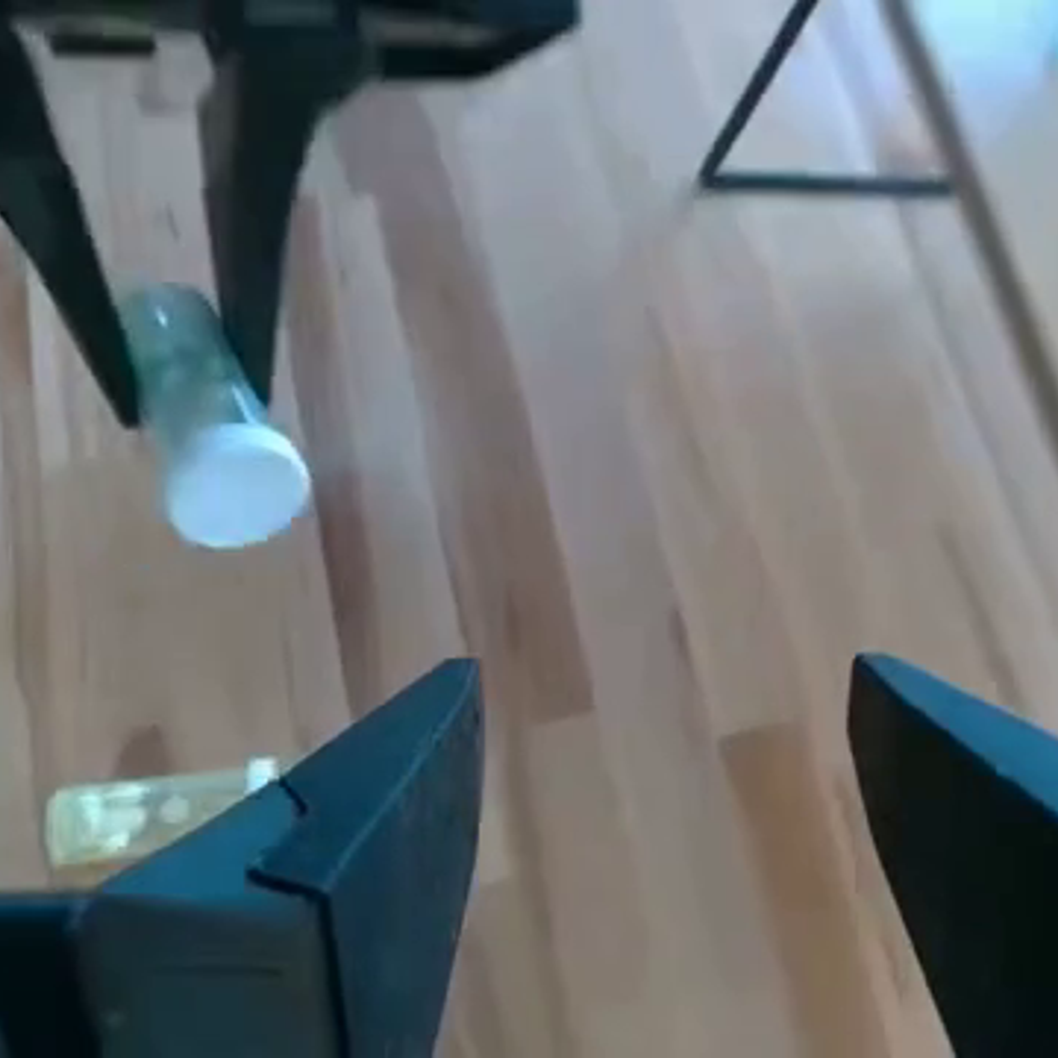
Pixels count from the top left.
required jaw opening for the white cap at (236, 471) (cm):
2.8
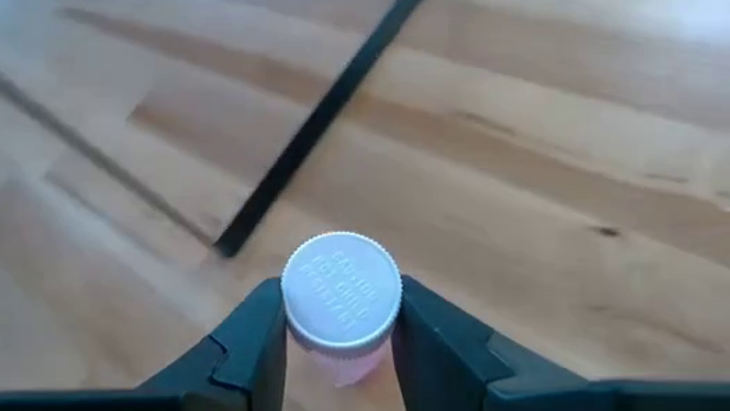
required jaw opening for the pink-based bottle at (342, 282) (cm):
2.7
